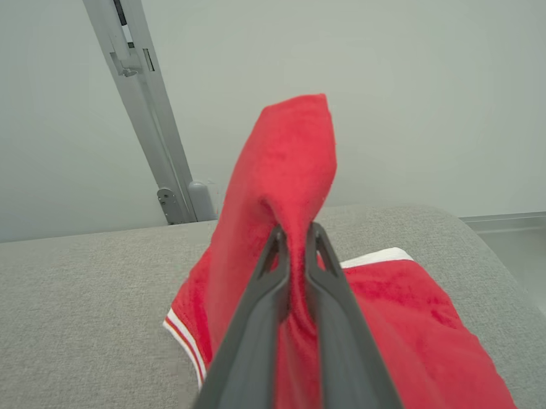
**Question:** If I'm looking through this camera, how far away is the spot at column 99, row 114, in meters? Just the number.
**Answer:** 0.543

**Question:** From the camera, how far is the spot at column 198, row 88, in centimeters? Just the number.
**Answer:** 53.1

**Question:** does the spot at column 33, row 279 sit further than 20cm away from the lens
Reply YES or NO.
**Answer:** YES

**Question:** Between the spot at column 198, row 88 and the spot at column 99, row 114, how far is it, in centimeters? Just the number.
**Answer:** 18.3

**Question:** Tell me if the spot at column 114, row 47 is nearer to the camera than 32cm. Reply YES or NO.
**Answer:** NO

